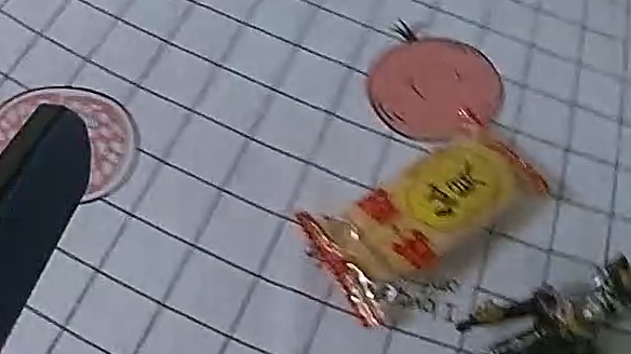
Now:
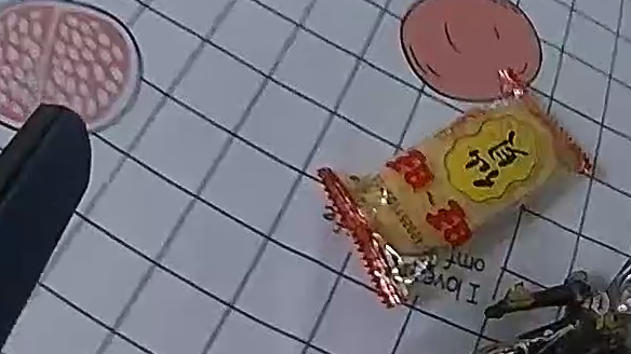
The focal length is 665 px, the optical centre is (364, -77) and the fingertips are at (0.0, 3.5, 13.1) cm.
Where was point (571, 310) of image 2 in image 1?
[538, 320]
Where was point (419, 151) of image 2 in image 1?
[384, 190]
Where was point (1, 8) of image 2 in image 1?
[13, 98]
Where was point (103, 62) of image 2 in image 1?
[104, 137]
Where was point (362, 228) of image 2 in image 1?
[339, 261]
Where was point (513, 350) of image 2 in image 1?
out of view
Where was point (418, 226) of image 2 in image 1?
[387, 255]
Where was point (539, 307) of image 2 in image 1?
[510, 319]
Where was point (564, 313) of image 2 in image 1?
[532, 323]
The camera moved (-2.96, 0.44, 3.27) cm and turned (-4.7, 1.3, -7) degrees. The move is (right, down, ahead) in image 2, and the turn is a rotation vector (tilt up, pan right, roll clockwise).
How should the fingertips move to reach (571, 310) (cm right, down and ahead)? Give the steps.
In image 1: (538, 320)
Lens distortion: too large to triangulate
Depth ≈ 20.3 cm
Right of the camera ≈ 7.5 cm
Down from the camera ≈ 14.0 cm
From the fingertips = (right, down, depth) − fingertips = (7.5, 14.0, 20.3) − (0.0, 3.5, 13.1) = (7.5, 10.5, 7.2) cm
Would the fingertips close on that exact spot? no
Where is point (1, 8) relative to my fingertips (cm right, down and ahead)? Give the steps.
In image 1: (13, 98)
Lens distortion: too large to triangulate
Depth ≈ 23.6 cm
Right of the camera ≈ -14.5 cm
Down from the camera ≈ 3.4 cm
From the fingertips = (right, down, depth) − fingertips = (-14.5, 3.4, 23.6) − (0.0, 3.5, 13.1) = (-14.5, -0.1, 10.5) cm
Would the fingertips close on that exact spot? no
